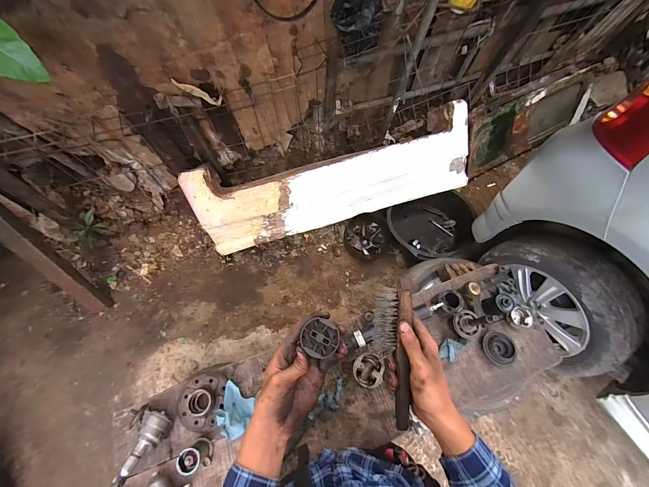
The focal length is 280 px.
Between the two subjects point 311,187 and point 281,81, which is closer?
point 281,81

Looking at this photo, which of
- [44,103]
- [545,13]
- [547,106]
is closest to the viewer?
[44,103]

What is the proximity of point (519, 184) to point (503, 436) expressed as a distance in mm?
1076

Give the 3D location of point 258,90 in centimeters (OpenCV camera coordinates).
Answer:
(-25.0, -58.0, 104.6)

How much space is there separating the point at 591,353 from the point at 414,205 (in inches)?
36.60

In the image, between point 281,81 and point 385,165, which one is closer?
point 281,81

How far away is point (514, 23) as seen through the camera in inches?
48.26

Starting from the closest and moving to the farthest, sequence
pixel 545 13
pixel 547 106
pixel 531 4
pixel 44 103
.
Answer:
pixel 44 103 < pixel 531 4 < pixel 545 13 < pixel 547 106

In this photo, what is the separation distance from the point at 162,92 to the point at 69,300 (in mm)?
1111

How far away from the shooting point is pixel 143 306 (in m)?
1.33

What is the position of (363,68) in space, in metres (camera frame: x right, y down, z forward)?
(0.175, -0.781, 1.234)

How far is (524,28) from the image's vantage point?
1.22 m

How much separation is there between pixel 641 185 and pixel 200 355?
167.2cm

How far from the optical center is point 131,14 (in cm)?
72.3

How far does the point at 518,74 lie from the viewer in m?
1.62

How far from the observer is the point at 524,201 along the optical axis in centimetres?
105.7

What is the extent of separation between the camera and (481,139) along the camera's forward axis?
4.975 feet

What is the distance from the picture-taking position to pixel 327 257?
149.0 centimetres

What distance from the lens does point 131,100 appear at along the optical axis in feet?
3.03

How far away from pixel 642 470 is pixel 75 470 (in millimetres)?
2273

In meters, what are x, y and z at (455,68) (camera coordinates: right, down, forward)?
(0.675, -0.899, 1.421)

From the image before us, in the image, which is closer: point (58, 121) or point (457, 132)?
point (58, 121)

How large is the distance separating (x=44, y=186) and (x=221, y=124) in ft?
2.87
